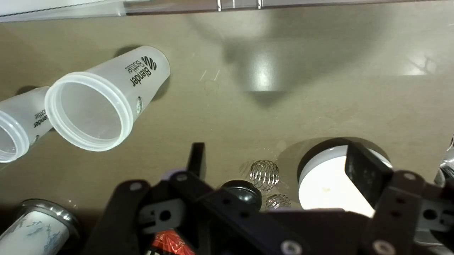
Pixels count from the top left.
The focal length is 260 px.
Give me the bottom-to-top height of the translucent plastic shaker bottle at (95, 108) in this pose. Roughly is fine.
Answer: 0.17 meters
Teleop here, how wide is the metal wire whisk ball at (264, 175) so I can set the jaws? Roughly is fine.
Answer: 0.06 meters
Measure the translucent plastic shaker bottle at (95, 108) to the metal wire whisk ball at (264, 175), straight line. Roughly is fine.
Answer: 0.34 meters
